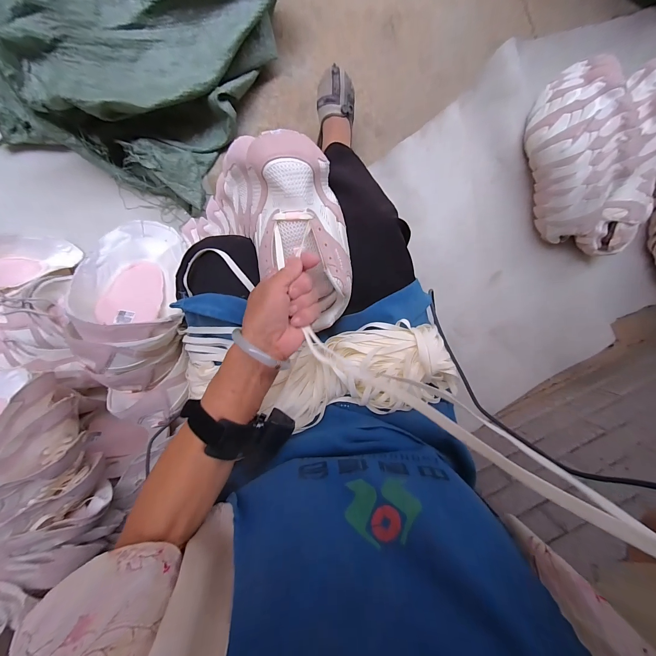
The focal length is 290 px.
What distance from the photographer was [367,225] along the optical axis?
1.373 feet

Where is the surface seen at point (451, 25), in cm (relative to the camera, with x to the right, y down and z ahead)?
(32.2, -78.8, 76.0)

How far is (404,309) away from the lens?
0.39 m

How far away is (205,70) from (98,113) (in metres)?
0.23

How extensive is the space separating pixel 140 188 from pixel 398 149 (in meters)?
0.65

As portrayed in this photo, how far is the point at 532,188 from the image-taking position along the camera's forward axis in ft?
2.51

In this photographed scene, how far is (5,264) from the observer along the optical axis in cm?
62.5

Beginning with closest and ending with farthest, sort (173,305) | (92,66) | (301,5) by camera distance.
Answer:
(173,305) → (92,66) → (301,5)

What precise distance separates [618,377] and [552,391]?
17.1cm

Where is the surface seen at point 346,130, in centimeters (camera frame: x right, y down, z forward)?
(4.2, -44.4, 65.7)

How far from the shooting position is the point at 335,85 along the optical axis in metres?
0.61

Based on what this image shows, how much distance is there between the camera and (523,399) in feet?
2.81

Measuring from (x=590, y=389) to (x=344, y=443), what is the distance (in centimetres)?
82.5

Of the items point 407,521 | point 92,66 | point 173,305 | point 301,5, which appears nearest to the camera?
point 407,521

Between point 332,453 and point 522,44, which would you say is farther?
point 522,44

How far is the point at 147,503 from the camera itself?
26.1 cm

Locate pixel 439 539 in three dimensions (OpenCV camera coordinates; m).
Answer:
(0.084, 0.158, 0.219)

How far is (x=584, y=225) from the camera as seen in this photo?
68.3cm

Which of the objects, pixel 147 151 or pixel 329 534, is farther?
pixel 147 151

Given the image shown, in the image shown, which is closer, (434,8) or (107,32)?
(107,32)

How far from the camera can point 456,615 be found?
0.17 metres

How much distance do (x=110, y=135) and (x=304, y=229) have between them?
627 millimetres

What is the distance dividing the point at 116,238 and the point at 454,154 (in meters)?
0.81
